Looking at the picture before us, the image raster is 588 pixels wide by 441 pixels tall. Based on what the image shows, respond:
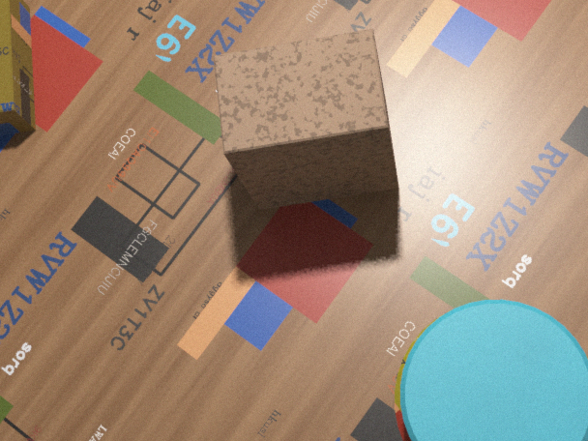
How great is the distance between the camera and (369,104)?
452 millimetres

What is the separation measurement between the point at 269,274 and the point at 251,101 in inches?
4.07

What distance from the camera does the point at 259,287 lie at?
0.53 m

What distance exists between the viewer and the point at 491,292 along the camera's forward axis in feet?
1.68

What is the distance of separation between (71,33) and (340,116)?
0.643 ft

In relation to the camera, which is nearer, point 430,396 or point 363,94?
point 430,396

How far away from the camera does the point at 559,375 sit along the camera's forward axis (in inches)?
15.91

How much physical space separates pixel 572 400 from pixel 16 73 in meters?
0.32

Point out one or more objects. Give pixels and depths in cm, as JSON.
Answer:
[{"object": "box", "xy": [307, 119], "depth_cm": 45.5}, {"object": "jar", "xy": [496, 402], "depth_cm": 40.5}]

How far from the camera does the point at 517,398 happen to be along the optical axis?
40.4 cm

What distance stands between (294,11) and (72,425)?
0.775ft

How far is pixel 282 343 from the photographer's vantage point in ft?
1.70

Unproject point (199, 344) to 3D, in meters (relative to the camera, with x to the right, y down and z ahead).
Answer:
(-0.045, 0.060, 0.525)

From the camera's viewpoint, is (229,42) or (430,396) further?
(229,42)

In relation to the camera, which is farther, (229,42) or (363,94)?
(229,42)

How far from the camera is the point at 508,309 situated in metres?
0.41

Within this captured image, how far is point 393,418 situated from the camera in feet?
1.65

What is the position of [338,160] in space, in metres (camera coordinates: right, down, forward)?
(0.019, -0.027, 0.481)
